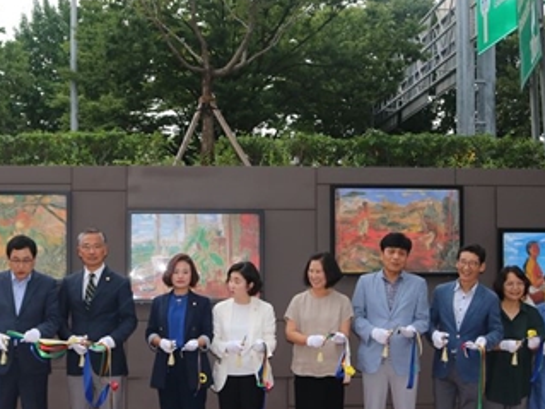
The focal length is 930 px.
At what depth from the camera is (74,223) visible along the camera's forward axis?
8.27 m

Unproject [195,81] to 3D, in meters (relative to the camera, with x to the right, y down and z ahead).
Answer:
(-1.73, -2.74, 20.95)

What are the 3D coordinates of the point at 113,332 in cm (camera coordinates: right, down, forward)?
(-116, 93, 669)

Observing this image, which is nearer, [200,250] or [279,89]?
[200,250]

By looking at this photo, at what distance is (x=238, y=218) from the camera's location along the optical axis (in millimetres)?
8467

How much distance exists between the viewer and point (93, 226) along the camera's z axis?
27.4 feet

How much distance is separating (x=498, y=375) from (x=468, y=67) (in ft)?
36.9

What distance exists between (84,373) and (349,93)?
1739cm

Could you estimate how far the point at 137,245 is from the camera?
27.2ft

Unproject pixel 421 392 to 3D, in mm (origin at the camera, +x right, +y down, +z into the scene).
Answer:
(1351, 1720, 8618)

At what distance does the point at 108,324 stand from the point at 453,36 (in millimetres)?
13577

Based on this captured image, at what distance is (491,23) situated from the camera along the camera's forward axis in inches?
511

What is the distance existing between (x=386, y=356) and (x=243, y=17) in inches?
366

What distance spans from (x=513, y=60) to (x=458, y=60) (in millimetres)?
15503

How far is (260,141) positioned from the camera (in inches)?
402

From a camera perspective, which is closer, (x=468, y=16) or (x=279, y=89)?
(x=468, y=16)

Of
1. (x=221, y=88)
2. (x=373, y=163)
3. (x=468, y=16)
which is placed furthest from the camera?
(x=221, y=88)

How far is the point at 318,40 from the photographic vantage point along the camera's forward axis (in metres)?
22.6

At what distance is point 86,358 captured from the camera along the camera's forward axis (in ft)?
21.6

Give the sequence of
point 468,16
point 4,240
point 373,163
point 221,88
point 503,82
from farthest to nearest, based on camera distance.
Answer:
point 503,82
point 221,88
point 468,16
point 373,163
point 4,240

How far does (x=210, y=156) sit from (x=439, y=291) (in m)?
4.14

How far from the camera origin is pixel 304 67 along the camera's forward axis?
74.3 feet
